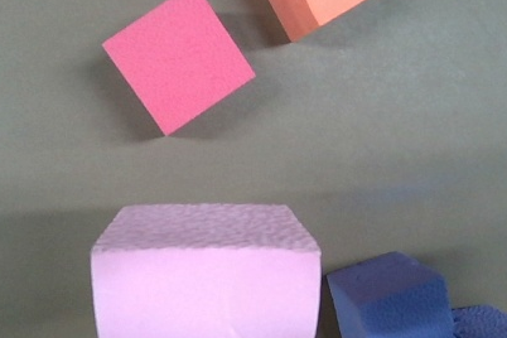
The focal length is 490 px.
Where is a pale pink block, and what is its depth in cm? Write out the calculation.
Location: (206, 289)
Edges: (95, 307), (320, 273)
Size in the image = sqrt((320 - 95)^2 + (307 - 273)^2) = 228 px
Actual size ≈ 5.9 cm
Depth = focal length * actual size / size in the image = 490 * 5.9 / 228 = 12.7 cm
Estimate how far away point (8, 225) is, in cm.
31.8
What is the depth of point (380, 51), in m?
0.341
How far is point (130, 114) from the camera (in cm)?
32.1
